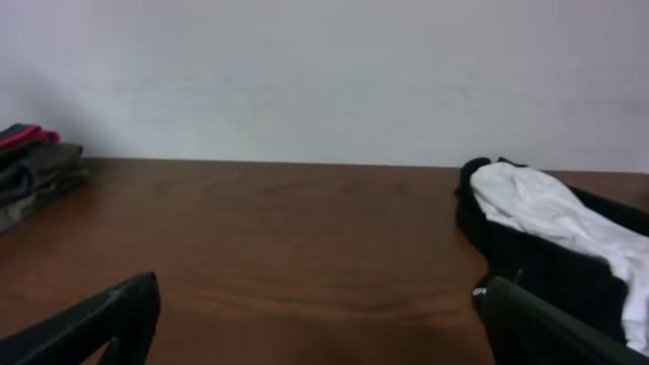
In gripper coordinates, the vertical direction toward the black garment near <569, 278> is down.
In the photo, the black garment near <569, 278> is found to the right of the gripper.
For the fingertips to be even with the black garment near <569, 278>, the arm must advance 0.197 meters.
